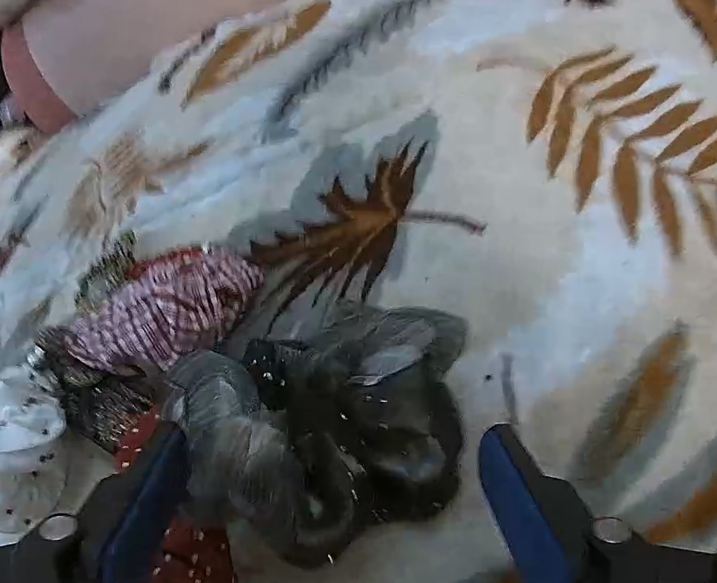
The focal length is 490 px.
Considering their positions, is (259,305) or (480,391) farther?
(259,305)

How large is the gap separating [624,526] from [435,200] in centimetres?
17.3

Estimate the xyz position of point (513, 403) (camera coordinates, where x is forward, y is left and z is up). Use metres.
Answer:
(0.157, -0.053, -0.038)

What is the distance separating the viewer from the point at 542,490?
84mm

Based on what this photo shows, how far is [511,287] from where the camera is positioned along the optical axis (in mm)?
182

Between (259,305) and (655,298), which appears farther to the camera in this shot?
(259,305)

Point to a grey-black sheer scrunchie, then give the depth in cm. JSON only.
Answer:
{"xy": [342, 428], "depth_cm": 12.9}

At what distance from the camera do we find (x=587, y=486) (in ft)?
0.428

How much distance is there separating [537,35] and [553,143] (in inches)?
3.90

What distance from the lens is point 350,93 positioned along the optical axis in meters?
0.298

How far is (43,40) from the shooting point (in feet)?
1.640

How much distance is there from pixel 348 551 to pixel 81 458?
6.22 inches

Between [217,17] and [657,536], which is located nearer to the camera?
[657,536]

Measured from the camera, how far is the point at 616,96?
211mm

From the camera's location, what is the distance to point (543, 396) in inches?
6.06

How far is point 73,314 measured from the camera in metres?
0.293

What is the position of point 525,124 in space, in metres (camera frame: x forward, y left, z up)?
(0.221, -0.083, 0.081)

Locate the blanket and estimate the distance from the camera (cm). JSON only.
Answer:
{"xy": [621, 269], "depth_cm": 16.5}

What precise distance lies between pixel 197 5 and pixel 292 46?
0.231 meters
